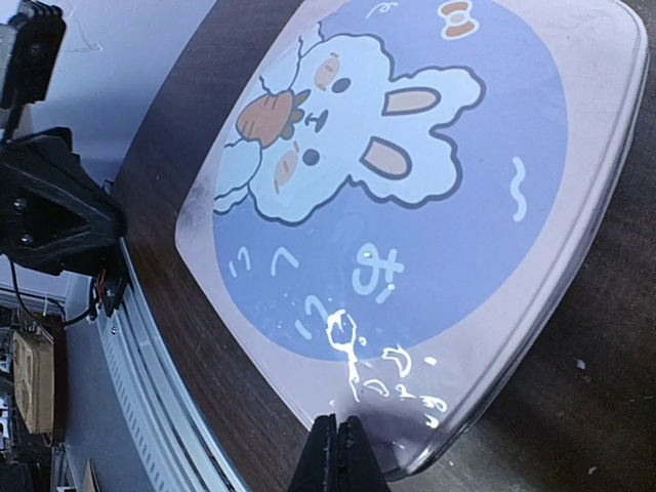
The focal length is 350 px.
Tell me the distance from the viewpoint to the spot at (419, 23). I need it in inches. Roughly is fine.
5 in

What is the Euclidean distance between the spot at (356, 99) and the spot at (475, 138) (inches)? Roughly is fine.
2 in

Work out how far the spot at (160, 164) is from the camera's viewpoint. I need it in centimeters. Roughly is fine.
39 cm

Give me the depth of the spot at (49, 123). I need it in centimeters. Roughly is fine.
43 cm

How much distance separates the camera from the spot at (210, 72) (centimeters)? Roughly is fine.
37 cm

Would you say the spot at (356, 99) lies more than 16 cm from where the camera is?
nope

